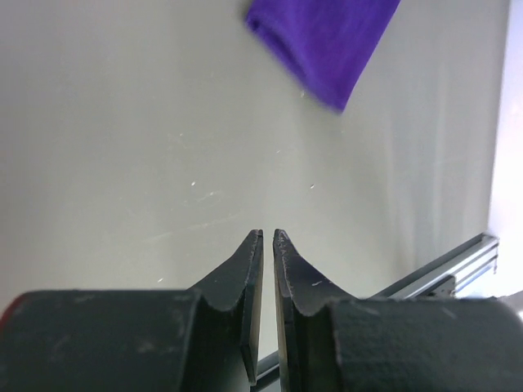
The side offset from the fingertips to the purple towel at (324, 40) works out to 5.8 cm right.
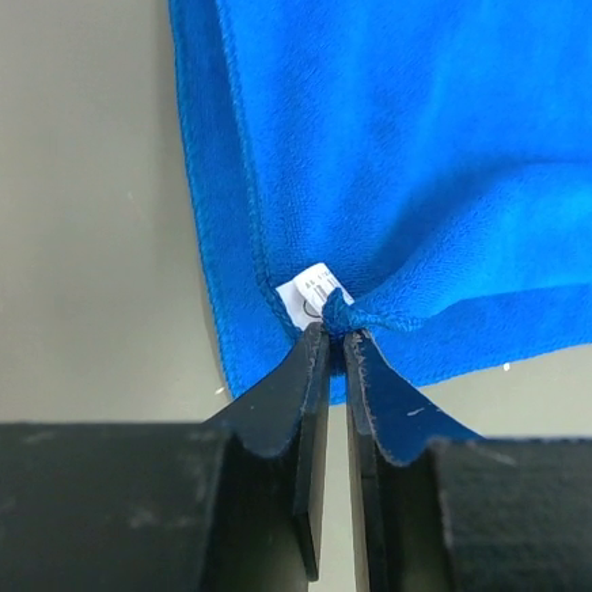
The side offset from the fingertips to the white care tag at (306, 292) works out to 1.0 cm left.
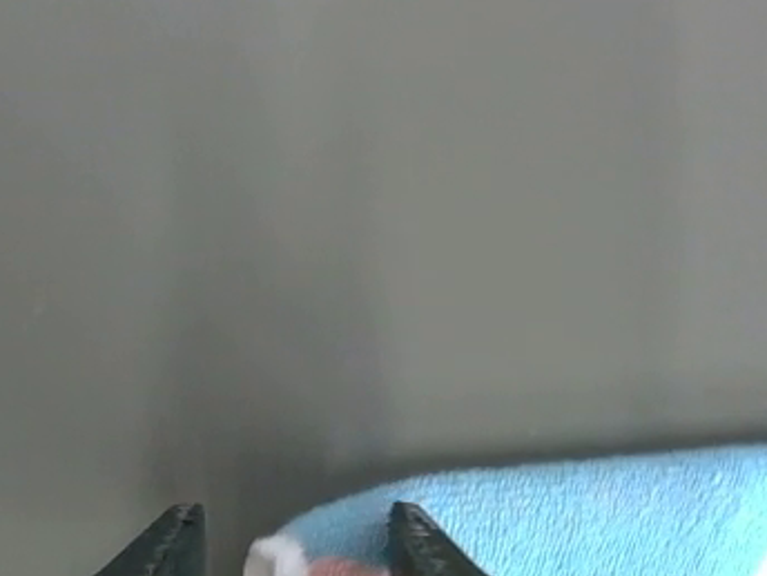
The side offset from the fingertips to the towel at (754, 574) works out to 9.8 cm right.
